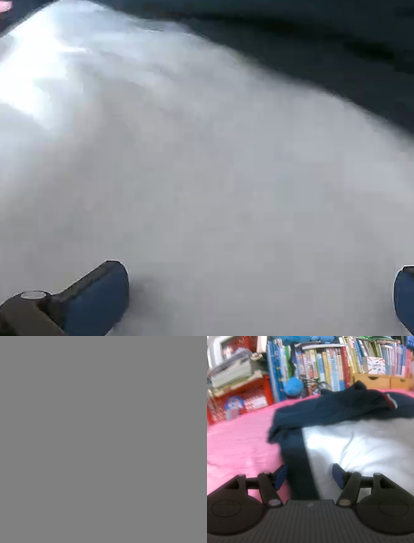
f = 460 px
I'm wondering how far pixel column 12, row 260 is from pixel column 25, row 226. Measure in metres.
0.020 meters
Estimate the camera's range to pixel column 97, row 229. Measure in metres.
0.203 meters
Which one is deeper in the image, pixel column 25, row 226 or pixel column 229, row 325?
pixel column 25, row 226
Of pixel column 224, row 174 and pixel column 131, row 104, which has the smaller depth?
pixel column 224, row 174
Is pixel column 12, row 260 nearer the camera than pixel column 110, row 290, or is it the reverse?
pixel column 110, row 290
